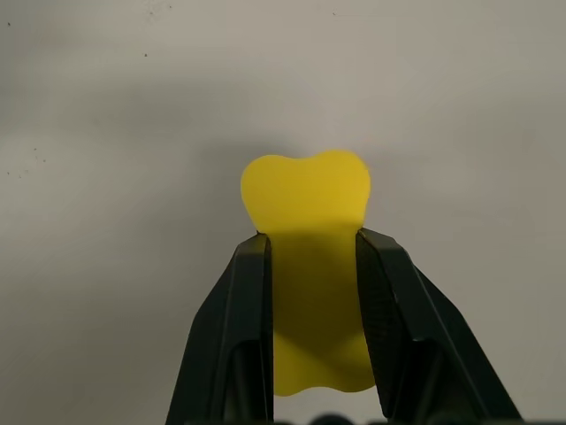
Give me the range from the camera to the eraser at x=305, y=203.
9.5 centimetres.
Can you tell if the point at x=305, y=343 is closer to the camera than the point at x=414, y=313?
Nope.
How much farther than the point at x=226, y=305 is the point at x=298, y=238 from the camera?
2.6 centimetres.
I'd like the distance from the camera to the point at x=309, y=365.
8.8 centimetres.
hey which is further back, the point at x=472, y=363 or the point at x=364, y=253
The point at x=364, y=253.
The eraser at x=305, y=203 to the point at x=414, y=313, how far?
4.2 centimetres.
